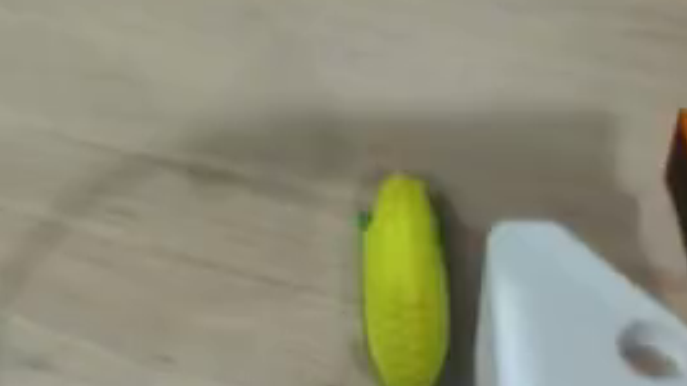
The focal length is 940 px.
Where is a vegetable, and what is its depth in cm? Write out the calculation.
Pixel: (407, 289)
Edges: (360, 298), (450, 295)
Size in the image = sqrt((450 - 360)^2 + (298 - 295)^2) = 90 px
Actual size ≈ 3.4 cm
Distance = focal length * actual size / size in the image = 940 * 3.4 / 90 = 35.5 cm
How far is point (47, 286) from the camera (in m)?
0.369
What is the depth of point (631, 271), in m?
0.385
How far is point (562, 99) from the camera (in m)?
0.393
